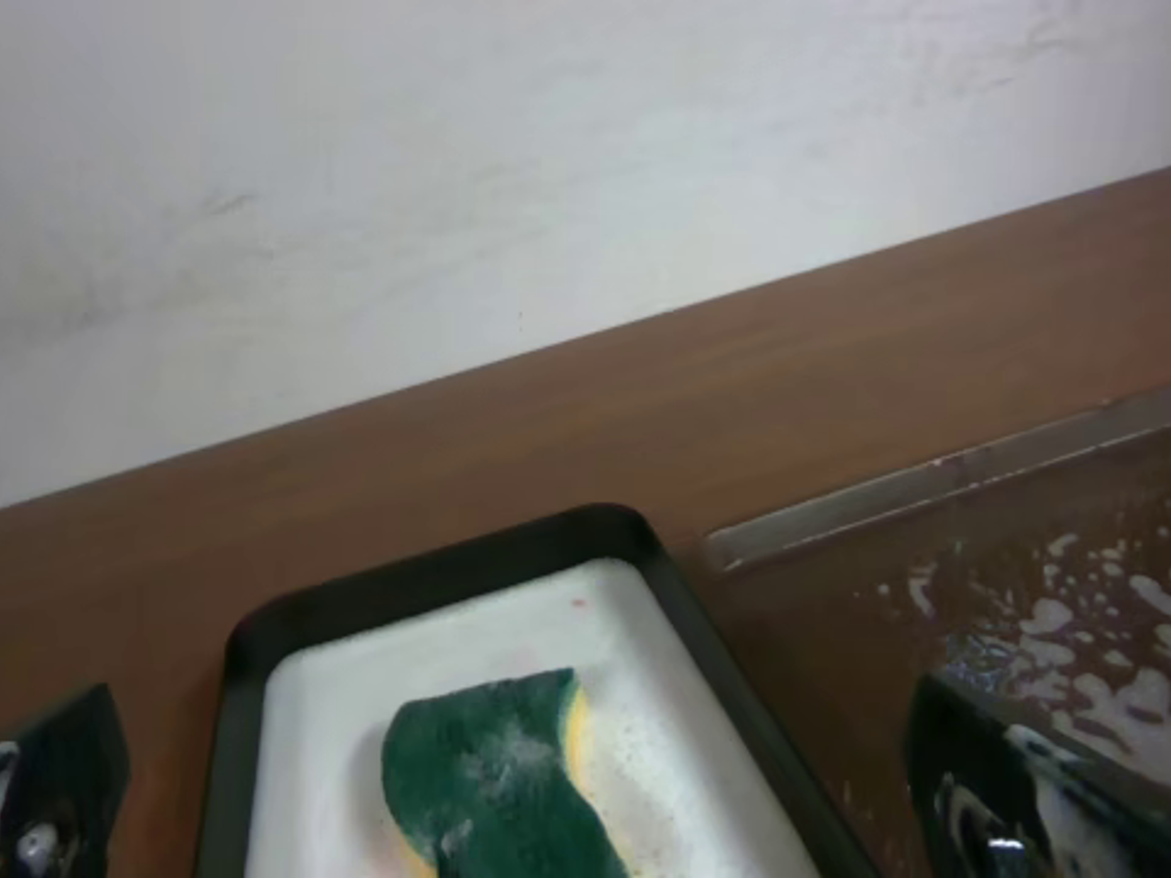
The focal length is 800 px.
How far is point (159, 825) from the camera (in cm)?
31.3
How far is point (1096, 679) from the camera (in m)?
0.28
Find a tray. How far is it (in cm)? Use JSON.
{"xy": [574, 576], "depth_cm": 36.6}
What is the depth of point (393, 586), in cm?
36.6
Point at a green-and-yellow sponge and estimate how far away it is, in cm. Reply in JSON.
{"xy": [481, 747], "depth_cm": 26.9}
